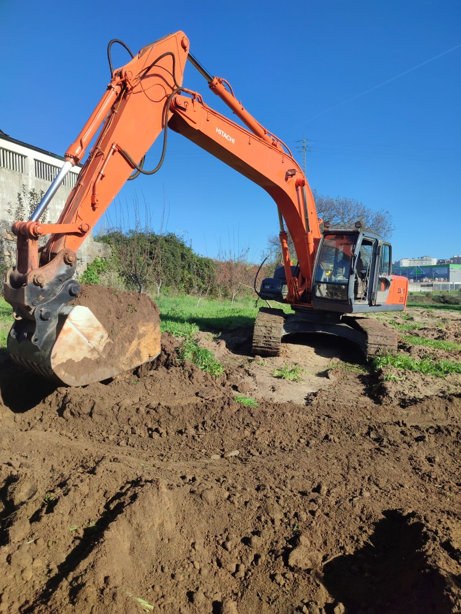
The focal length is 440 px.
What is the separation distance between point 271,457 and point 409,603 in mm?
1995

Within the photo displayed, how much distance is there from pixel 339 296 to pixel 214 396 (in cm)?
357

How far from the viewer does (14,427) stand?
4.59m

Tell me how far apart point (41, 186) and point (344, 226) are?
41.8ft

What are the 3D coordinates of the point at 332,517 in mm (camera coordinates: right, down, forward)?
(733, 1505, 3127)

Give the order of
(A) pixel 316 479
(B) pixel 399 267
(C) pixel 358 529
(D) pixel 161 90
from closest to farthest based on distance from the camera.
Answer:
(C) pixel 358 529 < (A) pixel 316 479 < (D) pixel 161 90 < (B) pixel 399 267

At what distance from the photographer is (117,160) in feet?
16.4

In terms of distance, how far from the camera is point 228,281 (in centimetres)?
2288

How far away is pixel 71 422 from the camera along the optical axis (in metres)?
4.64

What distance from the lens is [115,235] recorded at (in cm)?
1777

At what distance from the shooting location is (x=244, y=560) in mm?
2660

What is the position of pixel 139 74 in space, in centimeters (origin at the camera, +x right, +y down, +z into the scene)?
(-108, -275, 517)

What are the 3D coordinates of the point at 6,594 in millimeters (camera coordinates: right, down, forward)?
(-1151, 1481, 2250)

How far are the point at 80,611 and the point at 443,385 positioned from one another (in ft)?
20.6

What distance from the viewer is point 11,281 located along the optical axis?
4.26 metres

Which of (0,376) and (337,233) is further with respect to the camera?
(337,233)

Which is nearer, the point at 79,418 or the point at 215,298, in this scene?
the point at 79,418

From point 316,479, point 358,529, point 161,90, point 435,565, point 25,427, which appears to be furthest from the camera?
point 161,90

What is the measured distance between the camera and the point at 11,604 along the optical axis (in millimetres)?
2205

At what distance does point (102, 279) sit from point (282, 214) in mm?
8466

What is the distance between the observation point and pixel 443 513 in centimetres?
323

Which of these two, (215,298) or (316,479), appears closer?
(316,479)

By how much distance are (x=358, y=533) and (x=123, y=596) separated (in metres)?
1.59
